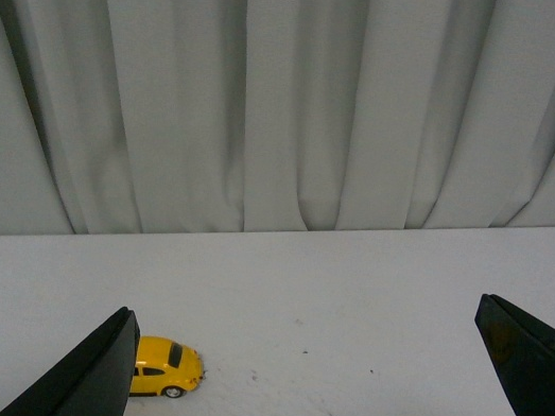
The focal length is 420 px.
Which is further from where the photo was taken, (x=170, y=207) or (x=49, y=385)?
(x=170, y=207)

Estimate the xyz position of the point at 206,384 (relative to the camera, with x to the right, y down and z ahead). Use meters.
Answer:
(-0.065, 0.162, 0.381)

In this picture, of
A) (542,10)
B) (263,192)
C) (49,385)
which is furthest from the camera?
(263,192)

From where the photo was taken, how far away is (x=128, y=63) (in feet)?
1.370

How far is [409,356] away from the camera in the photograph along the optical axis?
1.379 ft

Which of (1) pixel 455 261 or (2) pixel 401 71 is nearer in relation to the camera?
(2) pixel 401 71

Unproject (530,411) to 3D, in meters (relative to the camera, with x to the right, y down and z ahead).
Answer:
(0.050, 0.041, 0.086)

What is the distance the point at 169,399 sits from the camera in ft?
1.197

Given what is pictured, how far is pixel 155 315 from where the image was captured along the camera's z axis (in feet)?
1.499

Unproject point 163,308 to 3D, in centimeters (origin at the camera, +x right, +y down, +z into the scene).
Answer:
(-12.8, 11.3, 46.8)

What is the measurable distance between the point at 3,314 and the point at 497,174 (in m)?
0.592

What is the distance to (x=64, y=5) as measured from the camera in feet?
1.308

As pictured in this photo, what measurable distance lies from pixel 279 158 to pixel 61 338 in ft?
1.007

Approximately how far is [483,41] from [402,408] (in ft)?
1.224

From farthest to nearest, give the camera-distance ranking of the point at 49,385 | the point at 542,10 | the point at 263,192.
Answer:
the point at 263,192 > the point at 542,10 > the point at 49,385

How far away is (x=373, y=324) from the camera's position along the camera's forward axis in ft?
1.500

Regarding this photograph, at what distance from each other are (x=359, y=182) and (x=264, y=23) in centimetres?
21.4

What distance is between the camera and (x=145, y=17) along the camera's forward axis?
39.7cm

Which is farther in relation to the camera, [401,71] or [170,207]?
[170,207]

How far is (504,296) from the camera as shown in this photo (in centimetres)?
50.7

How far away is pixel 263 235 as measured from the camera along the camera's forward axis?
1.983 feet

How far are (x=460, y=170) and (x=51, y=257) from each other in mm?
531

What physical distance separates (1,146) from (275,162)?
0.316 metres
